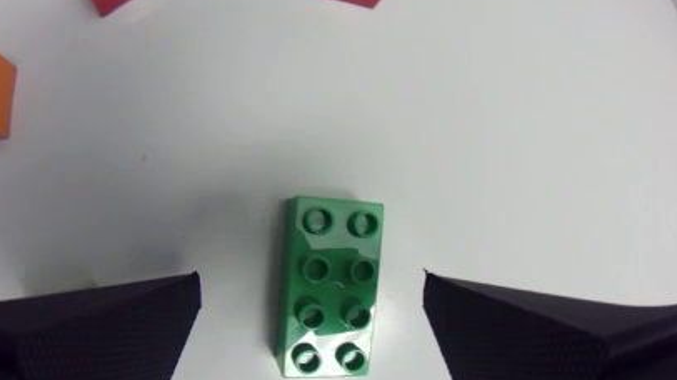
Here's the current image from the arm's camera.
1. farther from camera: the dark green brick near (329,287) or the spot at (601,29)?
the spot at (601,29)
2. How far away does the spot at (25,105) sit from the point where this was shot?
0.111 meters
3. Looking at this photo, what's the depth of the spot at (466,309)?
0.088 meters
